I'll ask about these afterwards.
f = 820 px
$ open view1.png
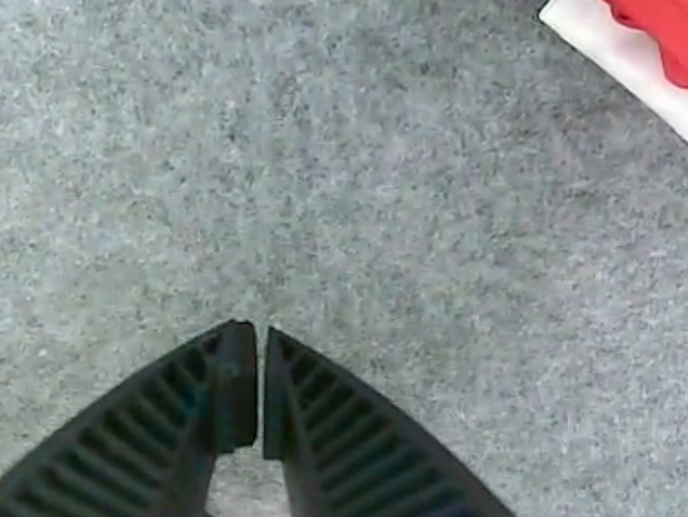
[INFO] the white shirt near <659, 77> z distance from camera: 0.22 m
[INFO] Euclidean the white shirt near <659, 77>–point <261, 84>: 0.11 m
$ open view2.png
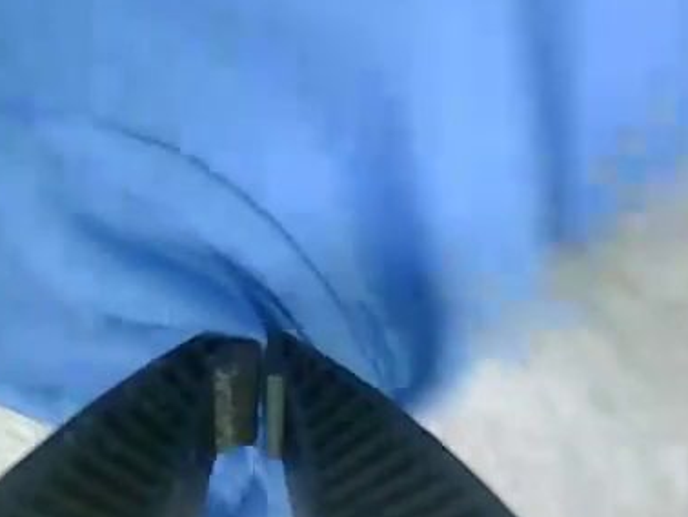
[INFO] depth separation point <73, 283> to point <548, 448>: 0.03 m
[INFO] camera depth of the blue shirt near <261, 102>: 0.13 m
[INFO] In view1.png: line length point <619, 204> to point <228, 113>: 0.12 m
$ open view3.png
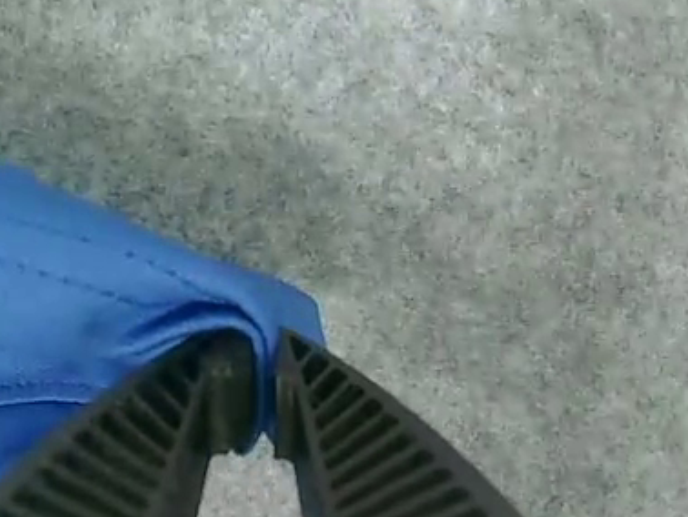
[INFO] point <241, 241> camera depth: 0.20 m
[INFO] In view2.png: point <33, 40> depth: 0.12 m
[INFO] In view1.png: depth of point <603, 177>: 0.24 m
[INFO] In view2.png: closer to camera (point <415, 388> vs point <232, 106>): point <232, 106>
